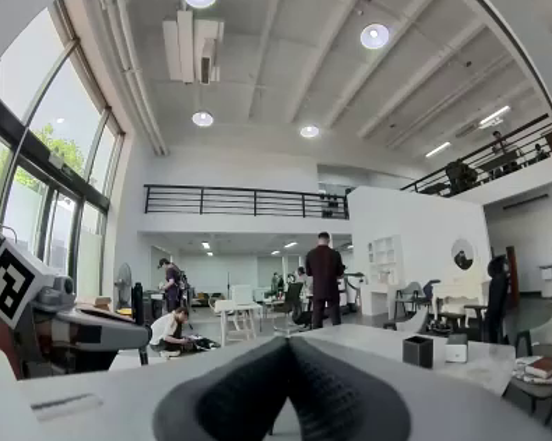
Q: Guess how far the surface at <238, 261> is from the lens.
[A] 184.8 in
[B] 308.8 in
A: [B]
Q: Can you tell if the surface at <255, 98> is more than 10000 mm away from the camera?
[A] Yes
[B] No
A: [B]
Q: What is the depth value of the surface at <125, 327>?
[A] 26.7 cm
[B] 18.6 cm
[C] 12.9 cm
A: [B]
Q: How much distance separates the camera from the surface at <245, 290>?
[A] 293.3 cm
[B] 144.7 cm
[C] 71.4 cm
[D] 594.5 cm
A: [A]
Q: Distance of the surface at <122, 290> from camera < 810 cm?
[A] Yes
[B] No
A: [A]
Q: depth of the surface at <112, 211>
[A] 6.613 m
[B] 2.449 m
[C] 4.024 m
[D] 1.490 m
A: [C]
